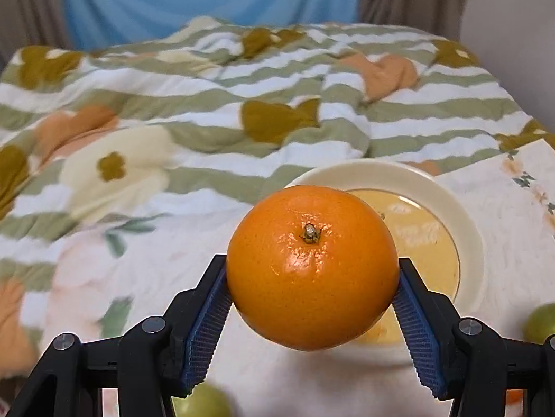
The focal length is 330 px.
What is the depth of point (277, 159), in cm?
61.9
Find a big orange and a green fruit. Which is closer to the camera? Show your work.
Big orange: at (311, 257), depth ≈ 8.9 cm
Green fruit: at (552, 319), depth ≈ 19.4 cm
Depths: 8.9 < 19.4
Closer: big orange
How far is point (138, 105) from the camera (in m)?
0.745
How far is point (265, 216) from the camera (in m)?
0.099
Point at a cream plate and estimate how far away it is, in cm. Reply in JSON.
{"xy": [414, 205], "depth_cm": 32.5}
